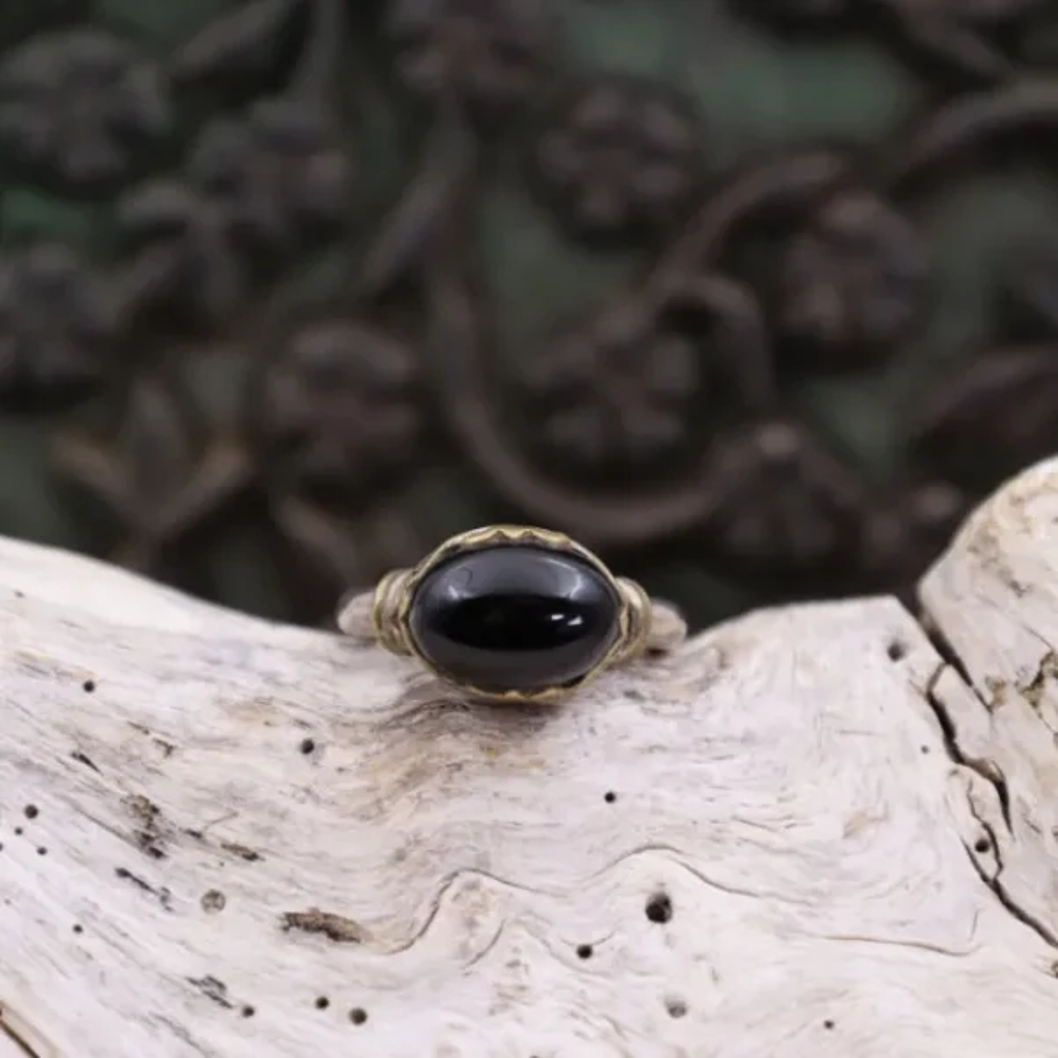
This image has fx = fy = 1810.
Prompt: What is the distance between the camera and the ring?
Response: Approximately 0.104 meters.

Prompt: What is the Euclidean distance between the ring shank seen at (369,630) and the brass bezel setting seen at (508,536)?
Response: roughly 0.014 meters

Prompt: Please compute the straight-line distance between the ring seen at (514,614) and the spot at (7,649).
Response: roughly 0.033 meters

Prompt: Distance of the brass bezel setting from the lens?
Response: 0.106 meters or so.

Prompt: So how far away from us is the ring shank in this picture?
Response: Around 0.115 meters.

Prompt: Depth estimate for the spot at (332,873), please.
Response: 0.105 meters from the camera.

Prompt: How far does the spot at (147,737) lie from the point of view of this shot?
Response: Looks like 0.109 meters.

